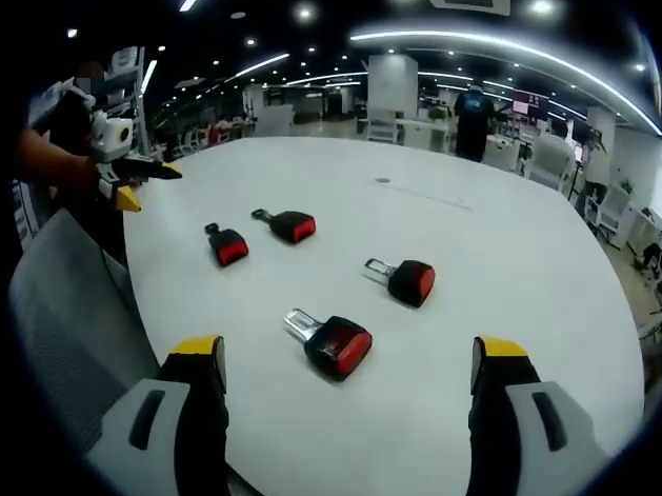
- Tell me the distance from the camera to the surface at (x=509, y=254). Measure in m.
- 0.335 m
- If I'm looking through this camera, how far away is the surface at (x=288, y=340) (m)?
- 0.222 m
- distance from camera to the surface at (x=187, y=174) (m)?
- 0.869 m
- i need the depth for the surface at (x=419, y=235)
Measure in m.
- 0.390 m
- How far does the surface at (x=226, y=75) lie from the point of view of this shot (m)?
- 3.727 m
